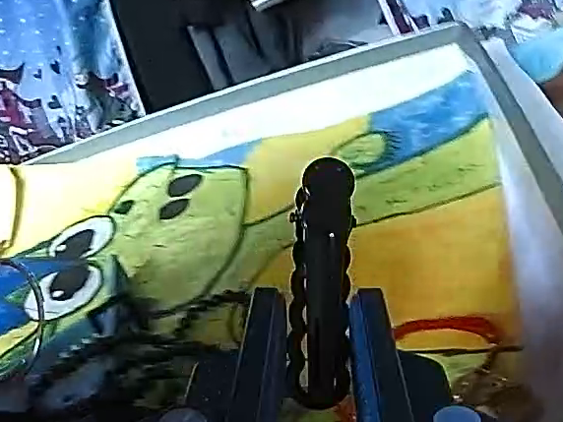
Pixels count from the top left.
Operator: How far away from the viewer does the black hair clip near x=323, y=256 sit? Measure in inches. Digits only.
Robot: 4.7
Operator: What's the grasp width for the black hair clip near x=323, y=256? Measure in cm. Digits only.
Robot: 1.2
